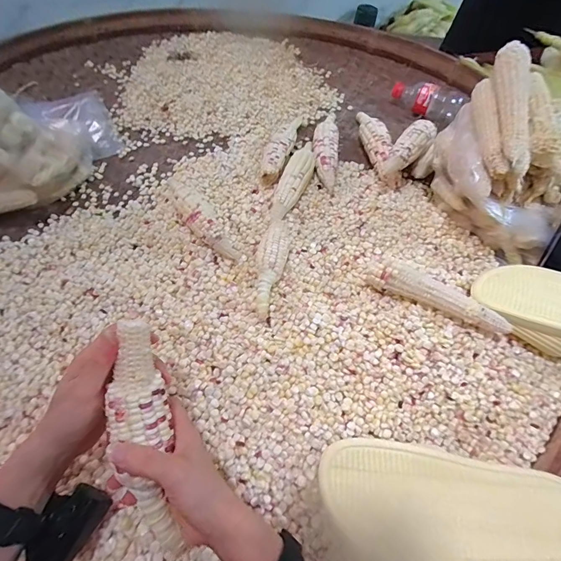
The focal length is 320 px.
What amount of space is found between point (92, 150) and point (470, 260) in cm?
73.8

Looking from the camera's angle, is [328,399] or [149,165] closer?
[328,399]

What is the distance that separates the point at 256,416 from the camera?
1.201 ft

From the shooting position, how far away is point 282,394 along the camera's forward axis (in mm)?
384

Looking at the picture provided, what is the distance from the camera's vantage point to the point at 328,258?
1.630ft

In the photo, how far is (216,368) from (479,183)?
0.424 metres

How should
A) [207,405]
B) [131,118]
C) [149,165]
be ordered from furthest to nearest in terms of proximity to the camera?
1. [131,118]
2. [149,165]
3. [207,405]

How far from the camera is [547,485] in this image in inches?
11.95

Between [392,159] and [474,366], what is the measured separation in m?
0.344

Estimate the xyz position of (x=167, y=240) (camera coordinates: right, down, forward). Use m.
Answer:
(-0.176, -0.063, 0.502)

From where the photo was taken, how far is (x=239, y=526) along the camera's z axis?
258 mm

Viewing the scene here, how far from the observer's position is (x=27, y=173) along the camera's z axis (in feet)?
1.612

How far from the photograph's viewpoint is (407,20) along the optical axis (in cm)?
215.1

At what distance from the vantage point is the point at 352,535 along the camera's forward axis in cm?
30.4

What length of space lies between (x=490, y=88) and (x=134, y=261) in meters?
0.574

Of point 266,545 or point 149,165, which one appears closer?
point 266,545

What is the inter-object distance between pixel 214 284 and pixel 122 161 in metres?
0.366

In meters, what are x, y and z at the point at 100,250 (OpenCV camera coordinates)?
(-0.285, -0.047, 0.507)

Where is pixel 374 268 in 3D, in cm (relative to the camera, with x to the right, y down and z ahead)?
(12.7, -1.7, 43.1)

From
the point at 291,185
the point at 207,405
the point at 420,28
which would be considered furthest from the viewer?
the point at 420,28

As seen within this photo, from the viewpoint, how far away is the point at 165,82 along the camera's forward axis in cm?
75.7

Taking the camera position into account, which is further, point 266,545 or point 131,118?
point 131,118

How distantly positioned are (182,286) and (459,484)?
15.50 inches
